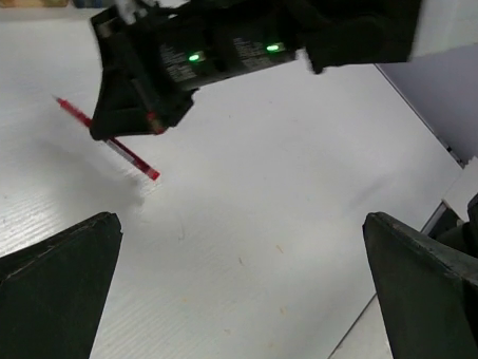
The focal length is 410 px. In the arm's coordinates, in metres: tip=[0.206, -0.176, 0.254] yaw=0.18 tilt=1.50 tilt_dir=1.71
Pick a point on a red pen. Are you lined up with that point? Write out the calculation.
Red pen: at (65, 105)
Where the gripper would land if it went straight down: (104, 348)
Gap right in the image: about -0.083 m
Gap up in the image: about 0.217 m
Image right, in the arm's axes = (cos(yaw), sin(yaw)) = (cos(0.18), sin(0.18)) = (0.984, 0.179)
Image up, in the arm's axes = (-sin(yaw), cos(yaw)) = (-0.179, 0.984)
Move = gap right * image right + gap up * image up = -0.083 * (0.984, 0.179) + 0.217 * (-0.179, 0.984) = (-0.121, 0.199) m
Goal = tip + move = (0.206, -0.176) + (-0.121, 0.199) = (0.085, 0.023) m
Length of the move = sqrt((-0.121)^2 + 0.199^2) = 0.233 m
Lined up (within 0.02 m)? 0.233 >= 0.02, so no
